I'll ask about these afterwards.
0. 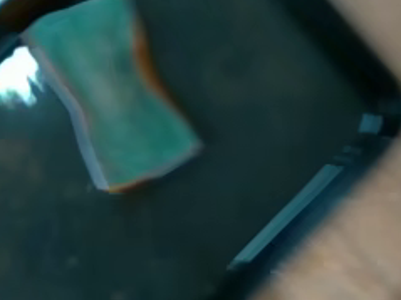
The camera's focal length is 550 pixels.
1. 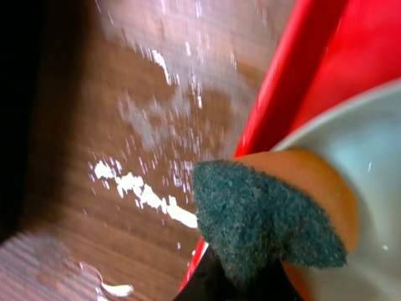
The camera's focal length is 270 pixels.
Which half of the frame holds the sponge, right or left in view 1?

right

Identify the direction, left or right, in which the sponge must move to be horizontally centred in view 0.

right

